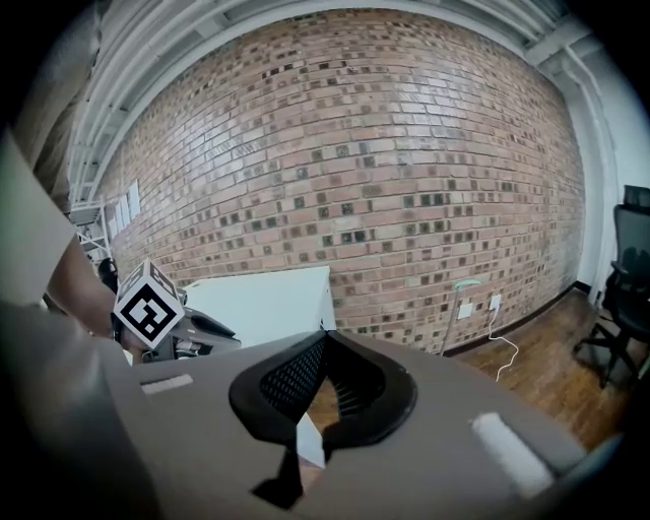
Question: Give me the range from the camera to the point at (465,290). I need it in inches. A rough figure will do. Tell me briefly.
Answer: Estimated at 25 inches.

Question: Give me the range from the camera to the brick wall near (355,151). I need it in inches. A rough figure will do. Tell me briefly.
Answer: Estimated at 21 inches.

Question: Give me the range from the camera to the point at (328,262). I need it in inches. A rough figure will do. Tell me briefly.
Answer: Estimated at 27 inches.

Question: Give me the range from the camera to the point at (303,214). I need it in inches. A rough figure will do. Tell me briefly.
Answer: Estimated at 25 inches.

